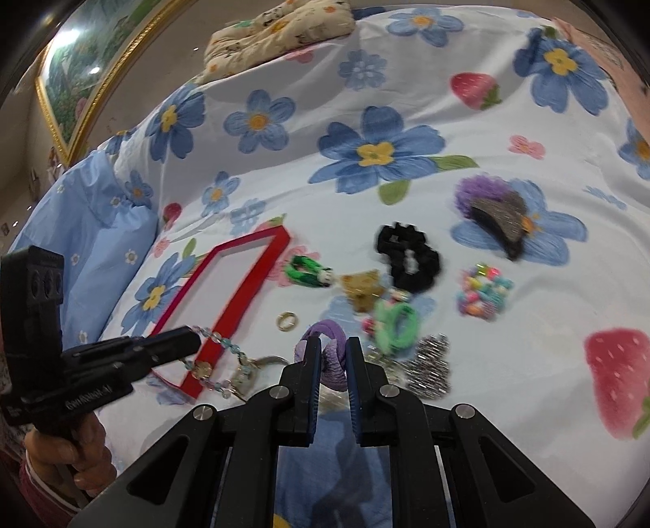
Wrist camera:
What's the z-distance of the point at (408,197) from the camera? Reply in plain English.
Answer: The range from the camera to the point at (408,197) is 340 mm.
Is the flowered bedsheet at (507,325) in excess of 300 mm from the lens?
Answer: No
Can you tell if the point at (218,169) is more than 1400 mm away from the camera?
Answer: No
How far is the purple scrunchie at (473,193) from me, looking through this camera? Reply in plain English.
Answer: The purple scrunchie at (473,193) sits 262 mm from the camera.
